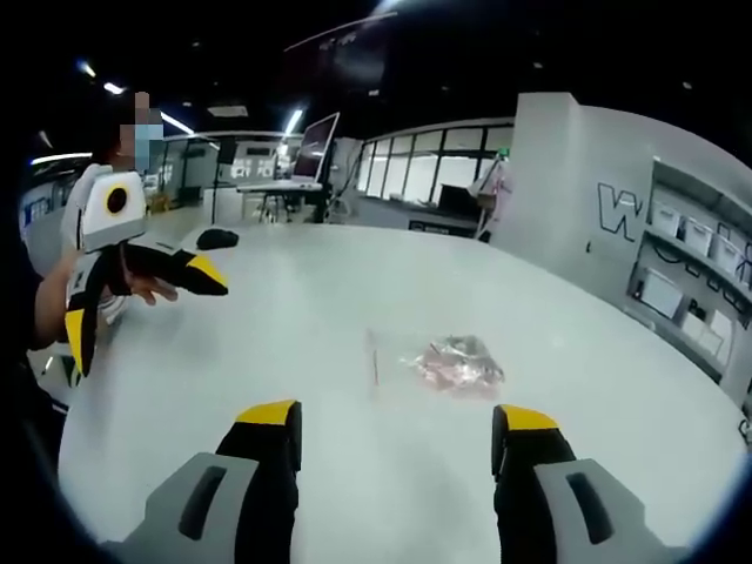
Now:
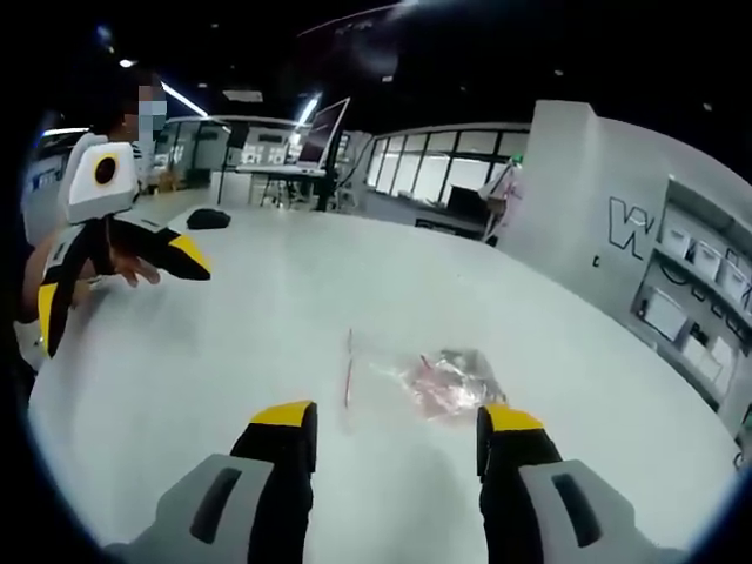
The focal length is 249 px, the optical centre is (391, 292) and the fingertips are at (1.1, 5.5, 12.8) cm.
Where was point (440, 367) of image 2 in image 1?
[445, 351]
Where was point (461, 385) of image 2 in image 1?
[464, 364]
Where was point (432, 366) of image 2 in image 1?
[440, 351]
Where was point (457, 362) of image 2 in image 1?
[459, 347]
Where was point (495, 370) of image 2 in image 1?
[492, 352]
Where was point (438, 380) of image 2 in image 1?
[445, 361]
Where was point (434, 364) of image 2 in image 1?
[441, 349]
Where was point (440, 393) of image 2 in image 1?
[447, 370]
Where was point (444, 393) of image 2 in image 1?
[451, 370]
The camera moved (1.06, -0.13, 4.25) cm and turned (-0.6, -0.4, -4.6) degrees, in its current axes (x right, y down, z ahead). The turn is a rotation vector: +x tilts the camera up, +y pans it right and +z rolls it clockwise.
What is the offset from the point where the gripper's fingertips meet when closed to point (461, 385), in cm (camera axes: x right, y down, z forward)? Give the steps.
In image 1: (464, 364)
Lens distortion: too large to triangulate
Depth by eye ≈ 17.6 cm
Right of the camera ≈ 5.4 cm
Down from the camera ≈ 7.2 cm
From the fingertips = (right, down, depth) - fingertips = (5.4, 7.2, 17.6) - (1.1, 5.5, 12.8) = (4.3, 1.7, 4.8) cm
If I closed now, would that point be between the fingertips? no
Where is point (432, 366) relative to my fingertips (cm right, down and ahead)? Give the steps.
In image 1: (440, 351)
Lens distortion: small
With the camera's turn undone = (440, 351) rotated by (0.6, 0.4, 4.6) degrees = (437, 352)
Parallax in y = 352 - 366 = -14 px
Pixels from centre = 352 - 292 = 60 px
Depth = (focal length · move down - pixels from centre · move ahead) / parallax = (249 · (-0.13) - 60 · 4.25) / (-14) = (-32.37 - 255) / (-14) = -287.37 / (-14) = 20.5 cm
Right of the camera ≈ 3.6 cm
Down from the camera ≈ 6.3 cm
From the fingertips = (right, down, depth) - fingertips = (3.6, 6.3, 20.5) - (1.1, 5.5, 12.8) = (2.5, 0.8, 7.7) cm
If I closed now, would that point be between the fingertips? no
